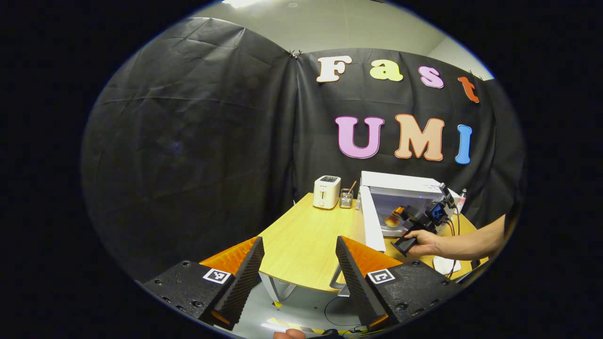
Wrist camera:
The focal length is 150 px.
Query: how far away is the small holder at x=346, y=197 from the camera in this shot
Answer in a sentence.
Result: Looking through the camera, the small holder at x=346, y=197 is about 77.9 centimetres away.
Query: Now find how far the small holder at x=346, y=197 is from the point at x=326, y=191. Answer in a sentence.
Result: The distance of the point at x=326, y=191 from the small holder at x=346, y=197 is about 13.5 centimetres.
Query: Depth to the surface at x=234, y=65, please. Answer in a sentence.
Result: The range from the camera to the surface at x=234, y=65 is 50.5 centimetres.
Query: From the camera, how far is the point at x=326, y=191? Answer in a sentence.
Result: Measured from the camera, the point at x=326, y=191 is 73.9 centimetres away.
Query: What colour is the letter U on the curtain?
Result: Pinkish purple
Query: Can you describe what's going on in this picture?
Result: A fisheye view shows a table against a black curtain decorated with large cut-out letters. A white appliance with slots on top stands on the table near a white box-like unit, where a person's hand is holding a dark device. The two jaws of a gripper, each with a square marker, are in the foreground.
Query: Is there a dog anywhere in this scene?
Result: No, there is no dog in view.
